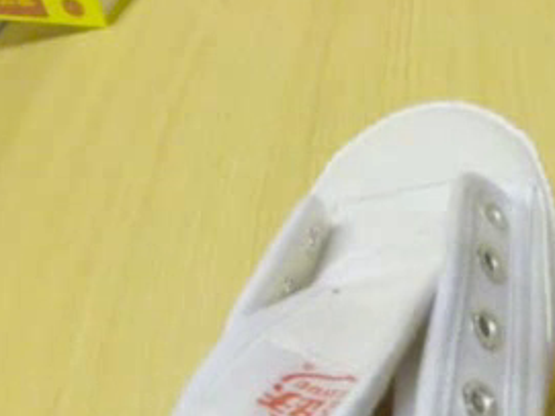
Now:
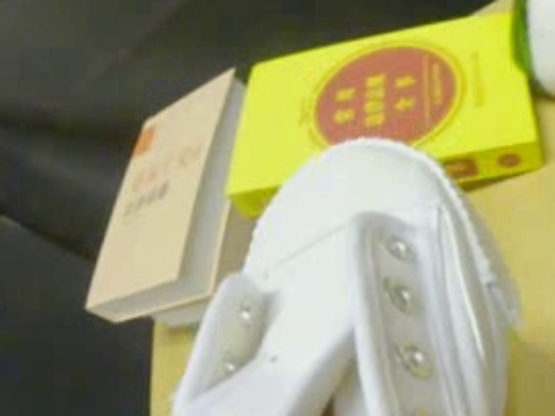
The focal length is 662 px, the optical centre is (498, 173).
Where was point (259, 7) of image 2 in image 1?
out of view
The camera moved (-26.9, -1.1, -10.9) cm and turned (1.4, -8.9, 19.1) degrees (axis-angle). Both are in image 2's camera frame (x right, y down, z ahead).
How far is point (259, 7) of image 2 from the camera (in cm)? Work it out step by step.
In image 1: out of view, so can't triangulate
Depth by eye ≈ 71.8 cm
